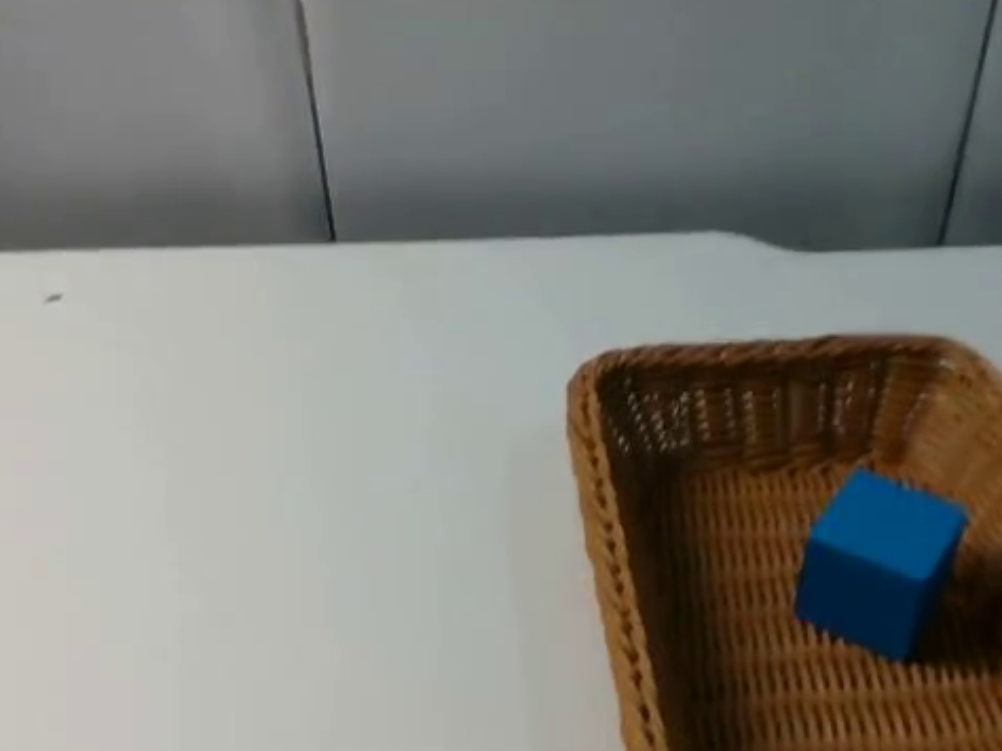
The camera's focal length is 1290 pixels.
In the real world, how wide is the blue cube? 5.3 cm
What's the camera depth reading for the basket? 50.0 cm
